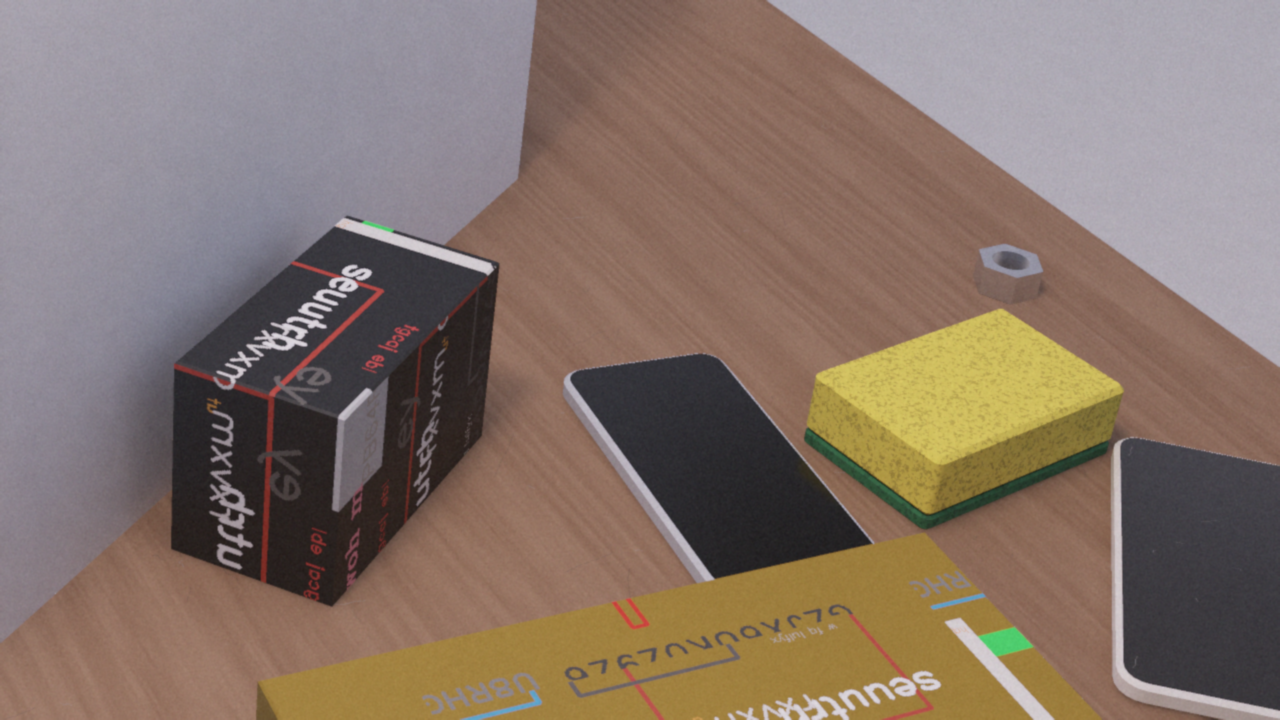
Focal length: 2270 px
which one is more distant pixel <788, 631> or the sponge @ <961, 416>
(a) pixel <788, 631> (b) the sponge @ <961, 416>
b
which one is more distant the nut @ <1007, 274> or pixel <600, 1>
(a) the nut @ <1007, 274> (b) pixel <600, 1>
b
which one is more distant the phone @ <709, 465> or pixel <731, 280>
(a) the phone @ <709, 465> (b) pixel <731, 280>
b
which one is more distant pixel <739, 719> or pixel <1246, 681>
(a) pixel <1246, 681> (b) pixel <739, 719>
a
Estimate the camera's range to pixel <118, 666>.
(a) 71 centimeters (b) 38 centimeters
a
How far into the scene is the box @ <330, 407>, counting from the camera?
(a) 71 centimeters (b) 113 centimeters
a
